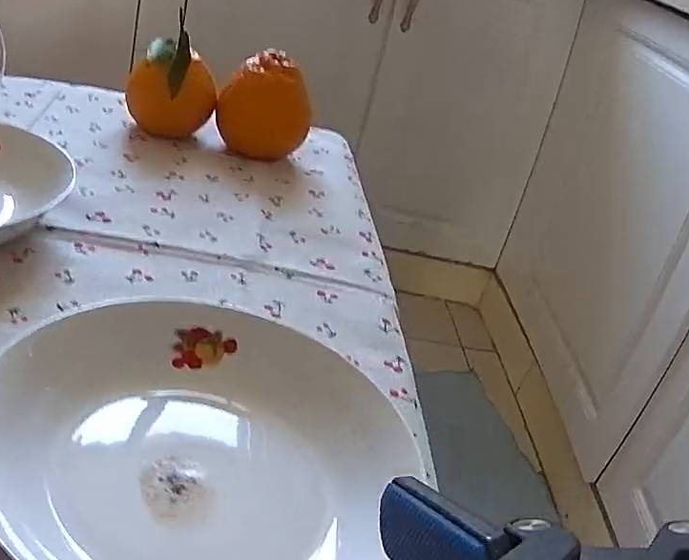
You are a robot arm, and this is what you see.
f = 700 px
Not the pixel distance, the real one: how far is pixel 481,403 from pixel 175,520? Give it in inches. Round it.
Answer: roughly 44 in
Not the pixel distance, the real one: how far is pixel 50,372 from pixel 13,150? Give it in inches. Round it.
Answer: roughly 9 in
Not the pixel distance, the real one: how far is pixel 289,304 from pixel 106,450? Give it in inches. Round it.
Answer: roughly 7 in
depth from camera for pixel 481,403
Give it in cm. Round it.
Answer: roughly 132 cm
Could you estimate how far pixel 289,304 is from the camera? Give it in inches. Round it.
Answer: roughly 16 in
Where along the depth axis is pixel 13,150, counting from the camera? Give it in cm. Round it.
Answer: roughly 45 cm
